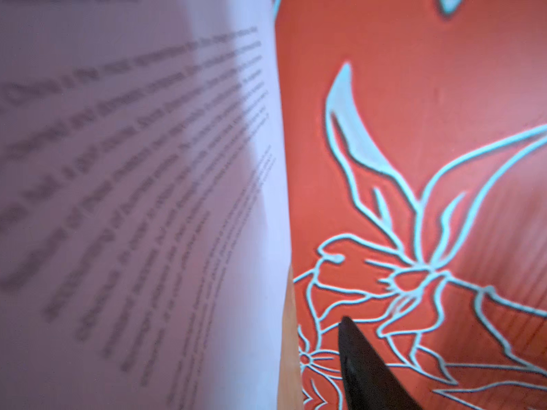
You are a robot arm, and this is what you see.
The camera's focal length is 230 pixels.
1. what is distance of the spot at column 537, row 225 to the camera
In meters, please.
0.194 m.
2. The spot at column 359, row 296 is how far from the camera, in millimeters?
It's roughly 291 mm from the lens.
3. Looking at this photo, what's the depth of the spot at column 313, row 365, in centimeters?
Looks like 38.9 cm.
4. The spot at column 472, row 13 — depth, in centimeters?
Approximately 14.6 cm.
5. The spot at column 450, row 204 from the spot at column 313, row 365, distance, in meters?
roughly 0.321 m
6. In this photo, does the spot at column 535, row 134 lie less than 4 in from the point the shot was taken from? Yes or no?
No
